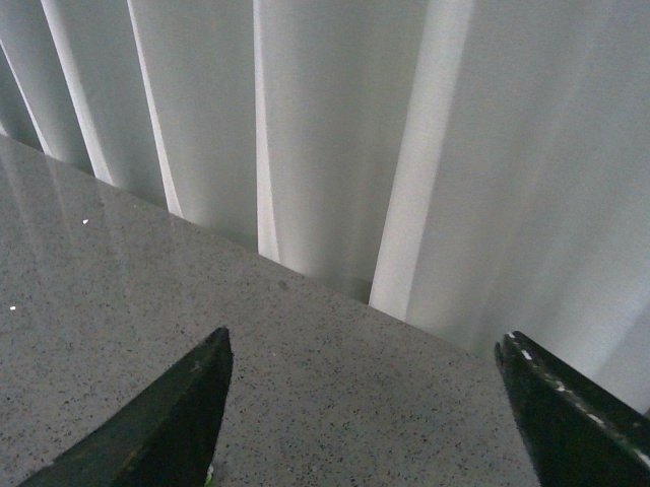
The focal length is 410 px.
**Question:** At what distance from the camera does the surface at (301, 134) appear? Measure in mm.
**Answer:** 353 mm.

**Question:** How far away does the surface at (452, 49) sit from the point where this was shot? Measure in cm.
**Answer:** 23.1 cm.

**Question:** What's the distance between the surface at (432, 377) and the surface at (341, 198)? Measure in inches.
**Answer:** 7.3 in.

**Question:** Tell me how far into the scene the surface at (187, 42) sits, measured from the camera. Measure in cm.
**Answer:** 37.6 cm.

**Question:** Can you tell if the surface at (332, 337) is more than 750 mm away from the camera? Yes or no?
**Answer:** No.

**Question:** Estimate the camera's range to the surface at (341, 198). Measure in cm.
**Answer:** 40.1 cm.

